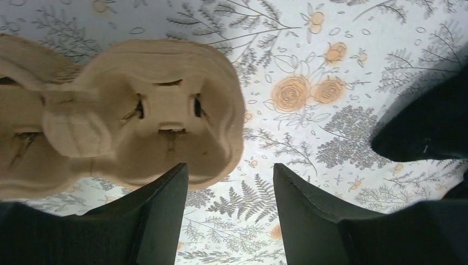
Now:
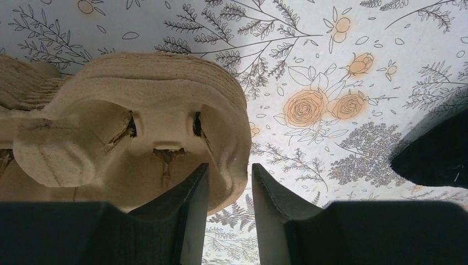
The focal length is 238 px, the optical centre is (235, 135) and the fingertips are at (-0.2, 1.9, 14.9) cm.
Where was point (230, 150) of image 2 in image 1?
[227, 117]
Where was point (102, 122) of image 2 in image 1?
[117, 100]
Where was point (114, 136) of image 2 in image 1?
[126, 114]
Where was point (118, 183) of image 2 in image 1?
[128, 158]
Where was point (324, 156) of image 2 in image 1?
[311, 140]
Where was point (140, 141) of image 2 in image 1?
[147, 122]
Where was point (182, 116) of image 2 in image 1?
[185, 97]
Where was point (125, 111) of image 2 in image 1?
[134, 94]
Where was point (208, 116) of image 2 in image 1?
[208, 94]
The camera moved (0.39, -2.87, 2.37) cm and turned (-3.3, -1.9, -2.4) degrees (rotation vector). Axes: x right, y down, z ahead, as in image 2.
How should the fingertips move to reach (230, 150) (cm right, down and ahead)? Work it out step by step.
In image 1: (227, 117)
Lens distortion: small
Without the rotation = (227, 117) rotated by (3.3, 1.9, 2.4) degrees = (236, 103)
Parallax in y = 103 − 150 = -47 px
Pixels from centre = 103 − 135 = -32 px
Depth = (focal length × move down − pixels from centre × move ahead) ÷ parallax = (238 × (-2.87) − (-32) × 2.37) ÷ (-47) = (-683.06 − (-75.84)) ÷ (-47) = -607.22 ÷ (-47) = 12.9 cm
Right of the camera = (x − centre x) × depth ÷ focal length = (230 − 235) × 12.9 ÷ 238 = -0.3 cm
Down from the camera = (y − centre y) × depth ÷ focal length = (150 − 135) × 12.9 ÷ 238 = 0.8 cm
From the fingertips = (right, down, depth) − fingertips = (-0.3, 0.8, 12.9) − (-0.2, 1.9, 14.9) = (-0.1, -1.1, -2.0) cm
Would closing now pinch that exact spot? no
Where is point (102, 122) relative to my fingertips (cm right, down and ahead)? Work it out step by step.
In image 1: (117, 100)
Lens distortion: small
Without the rotation = (117, 100) rotated by (3.3, 1.9, 2.4) degrees = (127, 82)
Parallax in y = 82 − 122 = -40 px
Pixels from centre = 82 − 135 = -53 px
Depth = (focal length × move down − pixels from centre × move ahead) ÷ parallax = (238 × (-2.87) − (-53) × 2.37) ÷ (-40) = (-683.06 − (-125.61)) ÷ (-40) = -557.45 ÷ (-40) = 13.9 cm
Right of the camera = (x − centre x) × depth ÷ focal length = (102 − 235) × 13.9 ÷ 238 = -7.8 cm
Down from the camera = (y − centre y) × depth ÷ focal length = (122 − 135) × 13.9 ÷ 238 = -0.8 cm
From the fingertips = (right, down, depth) − fingertips = (-7.8, -0.8, 13.9) − (-0.2, 1.9, 14.9) = (-7.6, -2.7, -1.0) cm
Would closing now pinch that exact spot? no
